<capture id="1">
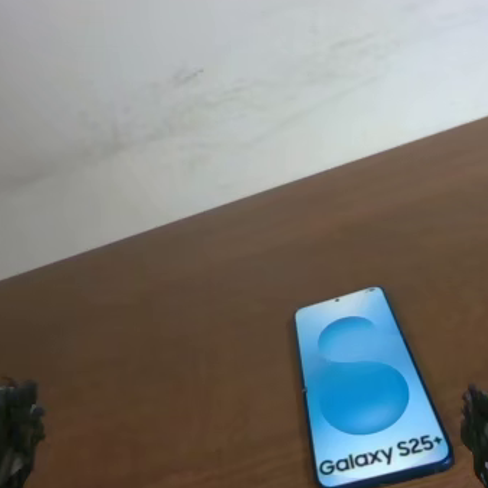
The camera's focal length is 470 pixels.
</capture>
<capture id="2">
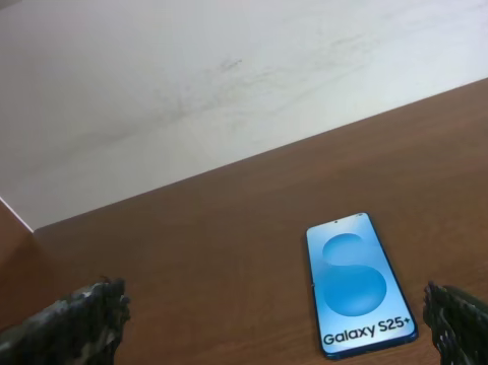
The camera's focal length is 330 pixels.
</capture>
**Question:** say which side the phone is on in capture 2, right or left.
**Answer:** right

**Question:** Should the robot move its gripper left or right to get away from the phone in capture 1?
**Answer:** left

